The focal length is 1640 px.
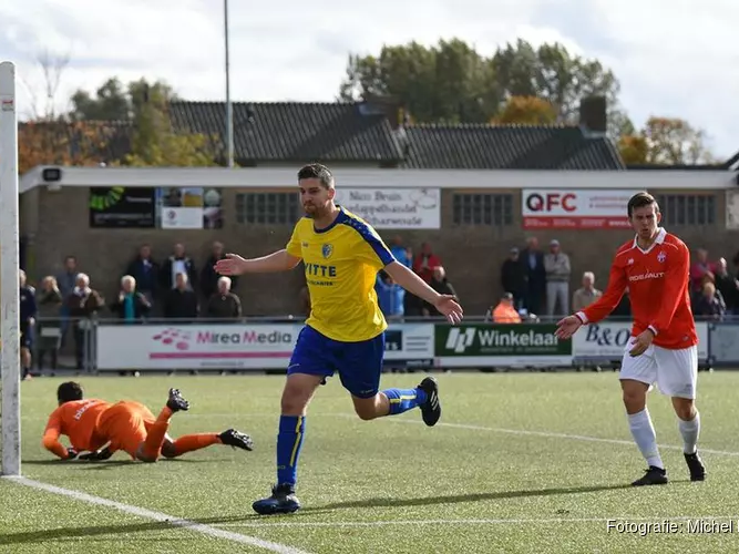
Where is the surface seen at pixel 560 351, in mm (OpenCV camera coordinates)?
(3510, 1377, 30178)

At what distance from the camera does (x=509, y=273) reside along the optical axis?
34536mm

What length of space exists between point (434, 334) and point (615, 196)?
36.2 feet

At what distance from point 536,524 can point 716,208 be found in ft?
107

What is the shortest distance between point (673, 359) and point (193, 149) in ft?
174

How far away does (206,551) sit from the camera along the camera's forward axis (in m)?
7.55

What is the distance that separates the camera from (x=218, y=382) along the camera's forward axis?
26.4 metres

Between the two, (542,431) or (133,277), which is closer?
(542,431)

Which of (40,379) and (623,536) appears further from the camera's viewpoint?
(40,379)

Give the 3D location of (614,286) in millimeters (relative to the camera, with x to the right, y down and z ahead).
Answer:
(1659, 64, 11104)

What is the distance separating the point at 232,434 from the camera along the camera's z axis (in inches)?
487

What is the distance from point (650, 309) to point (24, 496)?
14.0 ft

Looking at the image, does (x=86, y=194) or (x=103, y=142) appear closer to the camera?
(x=86, y=194)

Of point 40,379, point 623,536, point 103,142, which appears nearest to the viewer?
point 623,536

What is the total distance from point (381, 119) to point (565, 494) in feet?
218

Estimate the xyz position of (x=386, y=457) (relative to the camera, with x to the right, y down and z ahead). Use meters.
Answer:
(0.13, 1.46, 13.25)

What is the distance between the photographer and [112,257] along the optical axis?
36.9 metres

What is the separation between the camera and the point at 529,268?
34.7m

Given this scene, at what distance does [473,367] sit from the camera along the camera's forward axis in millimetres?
29847

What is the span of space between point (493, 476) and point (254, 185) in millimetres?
27121

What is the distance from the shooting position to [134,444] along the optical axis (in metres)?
12.8

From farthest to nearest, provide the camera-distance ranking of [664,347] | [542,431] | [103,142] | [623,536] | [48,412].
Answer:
[103,142]
[48,412]
[542,431]
[664,347]
[623,536]

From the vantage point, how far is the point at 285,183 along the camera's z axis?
38.1 metres
